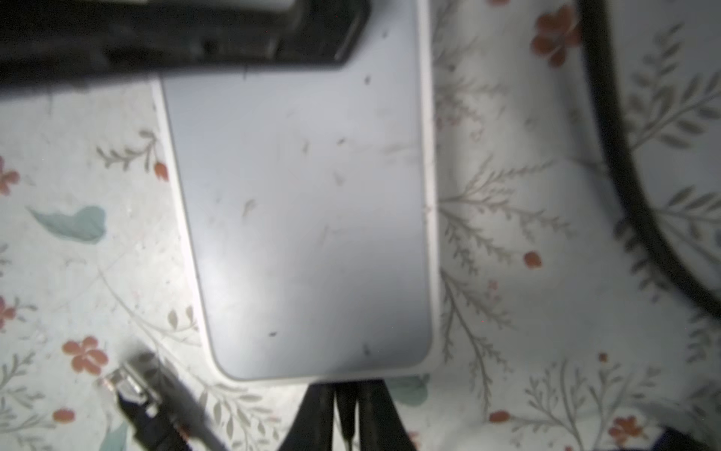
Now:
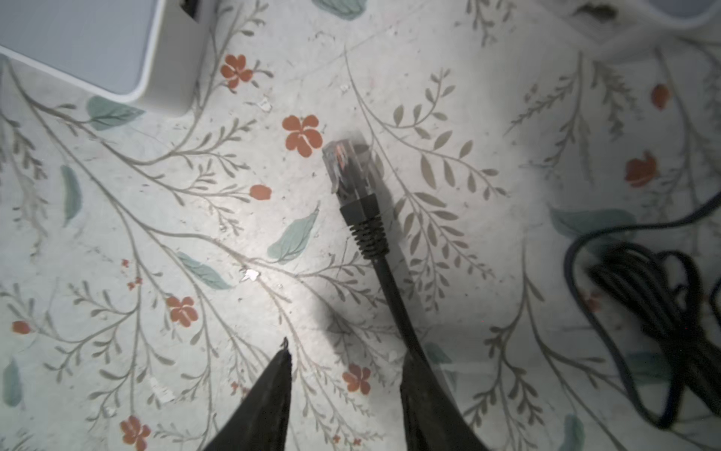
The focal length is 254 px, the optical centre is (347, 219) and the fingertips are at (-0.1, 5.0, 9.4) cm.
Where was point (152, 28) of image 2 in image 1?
out of view
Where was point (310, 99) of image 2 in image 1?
[82, 322]
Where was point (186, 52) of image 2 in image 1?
out of view
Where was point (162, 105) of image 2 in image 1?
out of view
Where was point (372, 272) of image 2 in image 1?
out of view
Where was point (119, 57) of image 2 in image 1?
out of view
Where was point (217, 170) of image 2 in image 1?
[13, 405]
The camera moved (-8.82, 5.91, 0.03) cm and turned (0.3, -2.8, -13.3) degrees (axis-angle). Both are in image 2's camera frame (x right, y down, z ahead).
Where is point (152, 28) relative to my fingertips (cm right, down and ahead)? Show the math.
Same point in image 1: out of view, so can't triangulate
Depth by eye ~ 8.3 cm
Right of the camera ~ -6.3 cm
Down from the camera ~ -5.8 cm
Offset = (right, down, depth) - fingertips = (-6.3, -5.8, 8.3) - (-0.1, 5.0, 9.4) = (-6.2, -10.8, -1.1) cm
Is that point where the fingertips would close? no
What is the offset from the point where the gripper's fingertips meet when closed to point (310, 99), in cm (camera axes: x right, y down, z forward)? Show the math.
Same point in image 1: (82, 322)
Lens distortion: small
Without the rotation = (82, 322) rotated by (-0.3, 2.8, 13.3) degrees = (91, 259)
Shift in x = 91 - 310 = -219 px
Pixels from centre = 91 - 347 = -256 px
Depth = (focal length * move right - pixels from centre * move ahead) / shift = (254 * (-8.82) - (-256) * 0.03) / (-219) = (-2240.28 - (-7.68)) / (-219) = -2232.6 / (-219) = 10.2 cm
Right of the camera ~ -1.5 cm
Down from the camera ~ -4.5 cm
Offset = (right, down, depth) - fingertips = (-1.5, -4.5, 10.2) - (-0.1, 5.0, 9.4) = (-1.4, -9.5, 0.8) cm
Is that point where the fingertips would close? no
